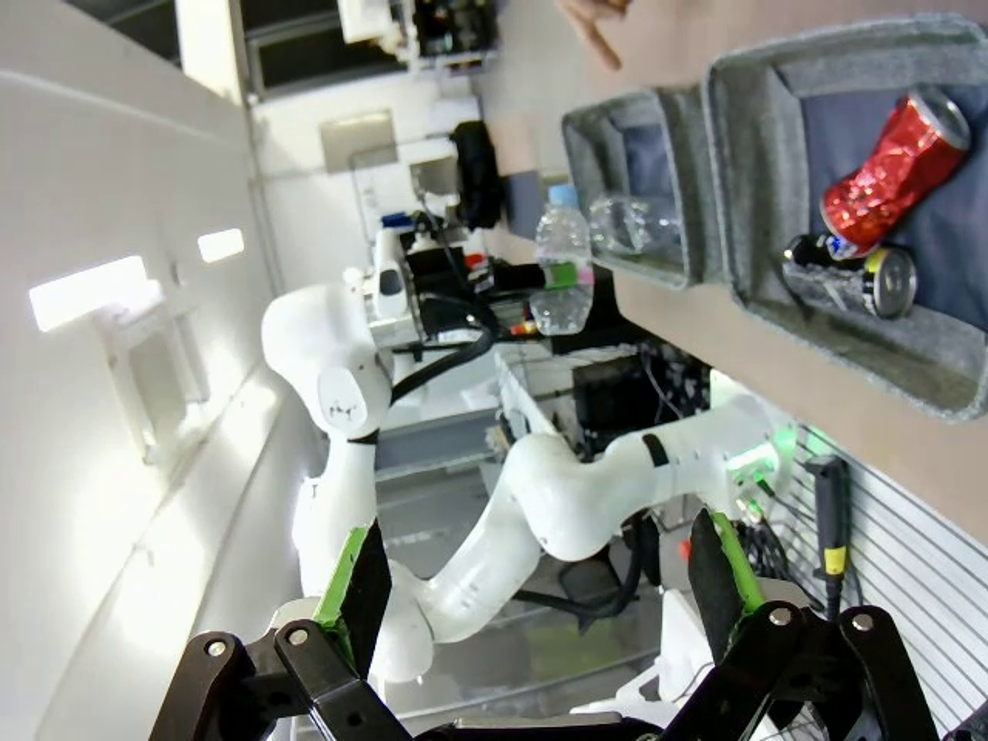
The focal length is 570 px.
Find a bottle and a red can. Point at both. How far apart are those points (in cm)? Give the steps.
Bottle: at (561, 307), depth ≈ 61.5 cm
Red can: at (923, 142), depth ≈ 23.7 cm
Gap in the image plane ≈ 18.2 cm
Depth gap = 61.5 - 23.7 = 37.8 cm
Distance = √(gap in the image plane² + depth gap²) = √(18.2² + 37.8²) = 42.0 cm
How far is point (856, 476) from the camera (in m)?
0.614
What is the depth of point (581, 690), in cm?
320.3
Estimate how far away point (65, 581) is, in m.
1.501
